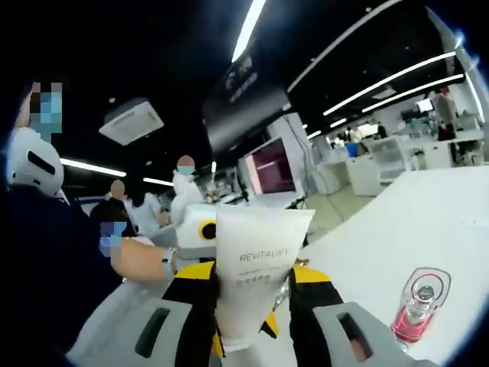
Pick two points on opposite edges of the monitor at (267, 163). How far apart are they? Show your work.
Actual size ≈ 21.6 cm
Endpoints: (262, 146), (275, 192)
Size in the image = sqrt((275 - 262)^2 + (192 - 146)^2) = 48 px
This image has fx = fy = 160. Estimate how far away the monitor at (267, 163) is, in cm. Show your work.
Distance = focal length * actual size / size in the image = 160 * 21.6 / 48 = 72.0 cm
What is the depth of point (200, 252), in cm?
18.2
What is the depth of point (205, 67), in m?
1.712
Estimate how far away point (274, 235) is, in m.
0.080
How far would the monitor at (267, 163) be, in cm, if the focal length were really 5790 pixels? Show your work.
Distance = focal length * actual size / size in the image = 5790 * 21.6 / 48 = 2605.5 cm
